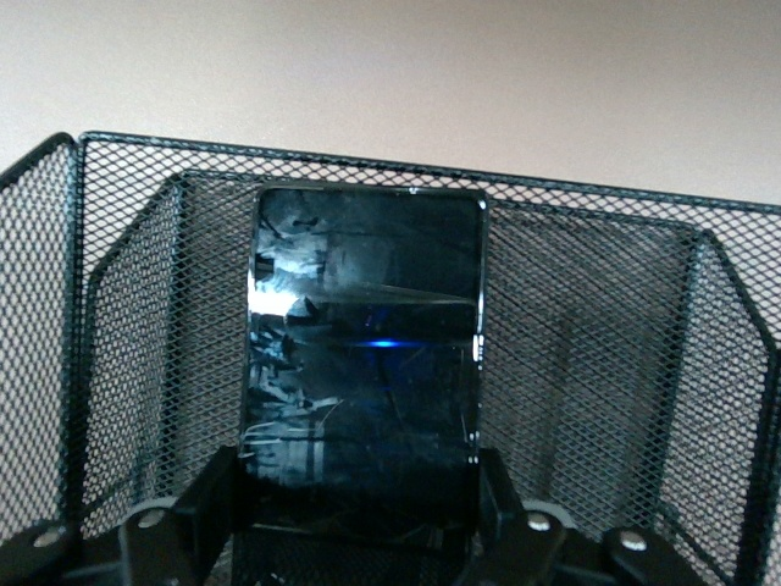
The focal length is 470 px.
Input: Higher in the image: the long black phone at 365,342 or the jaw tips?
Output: the long black phone at 365,342
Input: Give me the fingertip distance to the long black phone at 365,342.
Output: 5.1 cm
